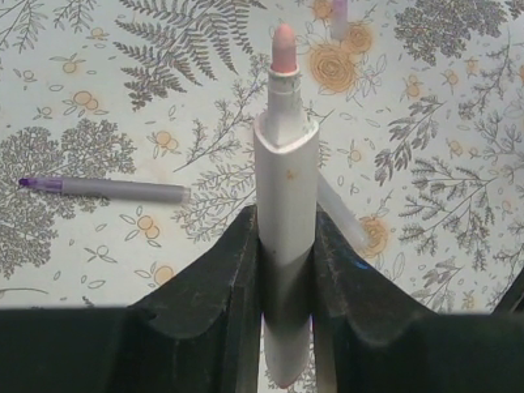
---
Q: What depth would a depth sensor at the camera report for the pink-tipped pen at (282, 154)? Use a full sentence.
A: The pink-tipped pen at (282, 154) appears at a camera distance of 3.6 inches.
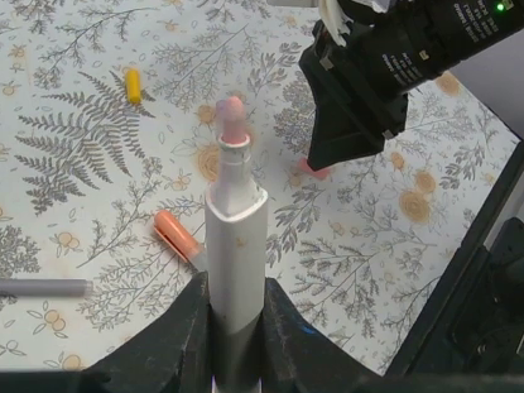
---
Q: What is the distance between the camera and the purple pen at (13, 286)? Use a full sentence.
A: The estimated depth of the purple pen at (13, 286) from the camera is 13.2 inches.
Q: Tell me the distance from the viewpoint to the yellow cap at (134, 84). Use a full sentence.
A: The image puts the yellow cap at (134, 84) at a depth of 17.7 inches.
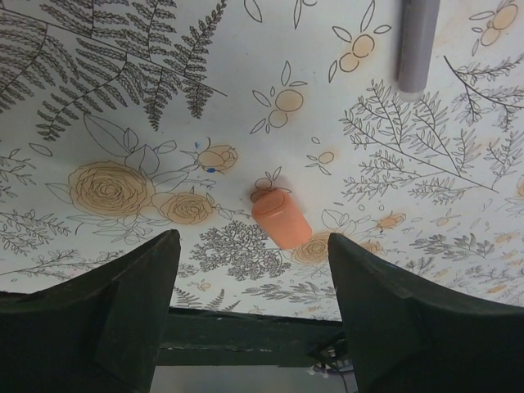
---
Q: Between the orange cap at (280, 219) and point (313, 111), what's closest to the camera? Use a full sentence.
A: In the depth comparison of the orange cap at (280, 219) and point (313, 111), the closer one is point (313, 111).
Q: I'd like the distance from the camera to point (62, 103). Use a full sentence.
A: The distance between the lens and point (62, 103) is 4.9 inches.
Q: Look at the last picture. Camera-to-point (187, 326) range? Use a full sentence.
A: From the lens, point (187, 326) is about 11.8 inches away.
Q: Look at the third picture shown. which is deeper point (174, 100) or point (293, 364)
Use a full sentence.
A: Of point (174, 100) and point (293, 364), the one farther from the camera is point (293, 364).
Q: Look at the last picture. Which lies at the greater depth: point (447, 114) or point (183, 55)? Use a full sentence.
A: As for point (447, 114) and point (183, 55), the farther away is point (447, 114).
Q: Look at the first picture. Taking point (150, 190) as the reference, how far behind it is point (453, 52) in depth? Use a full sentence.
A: Behind point (150, 190), at a greater camera distance, sits point (453, 52), by 4.6 inches.
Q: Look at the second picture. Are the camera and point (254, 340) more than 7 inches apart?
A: nope
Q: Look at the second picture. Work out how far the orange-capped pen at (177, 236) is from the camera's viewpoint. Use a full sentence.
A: Along the camera's viewing axis, the orange-capped pen at (177, 236) is 15.3 inches out.
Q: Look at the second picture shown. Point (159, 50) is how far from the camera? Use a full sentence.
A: The distance between the lens and point (159, 50) is 19.4 inches.
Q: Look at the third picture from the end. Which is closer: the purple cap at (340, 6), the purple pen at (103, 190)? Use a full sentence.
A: Between the purple pen at (103, 190) and the purple cap at (340, 6), the nearer to the camera turns out to be the purple pen.
